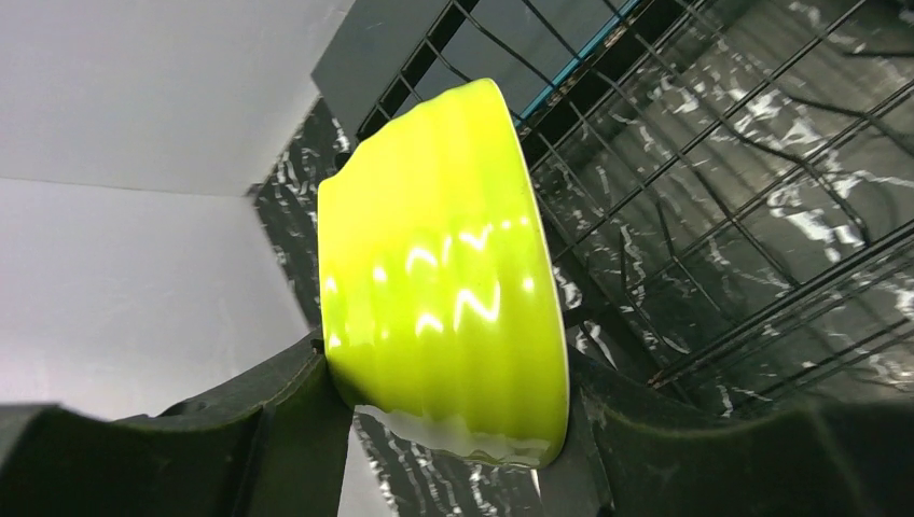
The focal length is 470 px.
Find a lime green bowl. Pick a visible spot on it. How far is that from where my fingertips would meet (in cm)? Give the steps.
Where the fingertips would meet: at (441, 318), depth ≈ 14.9 cm
Lime green bowl: at (445, 339), depth ≈ 9.2 cm
Ahead = object depth − fingertip depth = 9.2 − 14.9 = -5.7 cm
Right of the fingertips ≈ 0.2 cm
Down from the fingertips ≈ -0.3 cm
Total distance = √(ahead² + right² + down²) = √((-5.7)² + 0.2² + (-0.3)²) = 5.7 cm
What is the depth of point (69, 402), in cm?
47.6
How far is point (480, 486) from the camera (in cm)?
53.4
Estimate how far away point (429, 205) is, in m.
0.098
